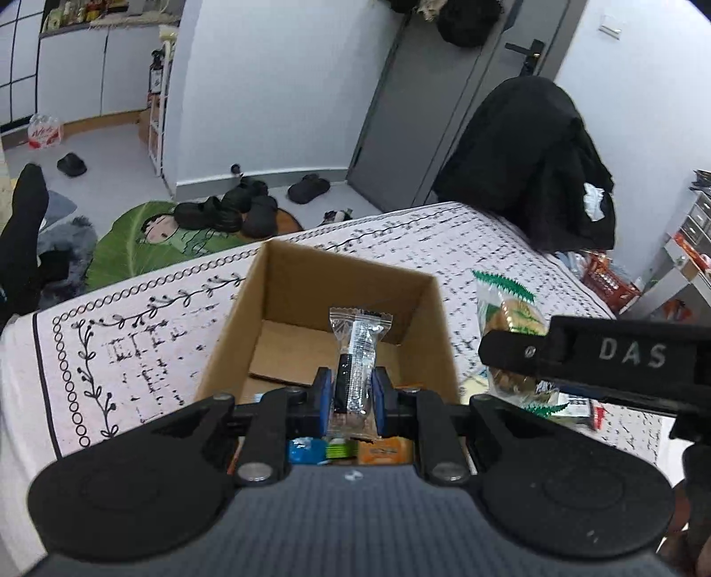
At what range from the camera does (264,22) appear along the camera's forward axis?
2.764ft

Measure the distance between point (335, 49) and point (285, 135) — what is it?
1.448 ft

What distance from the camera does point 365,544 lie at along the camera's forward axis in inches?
1.62

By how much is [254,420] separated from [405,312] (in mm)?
234

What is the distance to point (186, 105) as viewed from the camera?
3.028ft

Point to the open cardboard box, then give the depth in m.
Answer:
(225,342), 0.186 m

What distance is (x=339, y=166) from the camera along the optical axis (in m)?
1.61

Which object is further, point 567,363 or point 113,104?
point 113,104

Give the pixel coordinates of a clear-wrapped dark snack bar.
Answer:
(358, 355)

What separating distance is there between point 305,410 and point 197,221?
3.622ft

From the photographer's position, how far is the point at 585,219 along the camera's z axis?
635 mm

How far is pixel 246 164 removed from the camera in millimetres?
1266

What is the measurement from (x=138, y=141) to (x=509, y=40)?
1888mm

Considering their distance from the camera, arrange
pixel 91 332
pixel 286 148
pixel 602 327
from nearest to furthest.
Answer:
1. pixel 602 327
2. pixel 91 332
3. pixel 286 148

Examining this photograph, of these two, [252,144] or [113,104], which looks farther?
[113,104]

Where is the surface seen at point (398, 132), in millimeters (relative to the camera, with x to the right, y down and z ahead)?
(213, -748, 1371)

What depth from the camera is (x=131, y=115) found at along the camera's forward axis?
5.193ft

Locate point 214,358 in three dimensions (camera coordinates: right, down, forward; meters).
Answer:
(-0.077, 0.035, 0.173)

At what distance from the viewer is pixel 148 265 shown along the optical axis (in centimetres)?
87.3
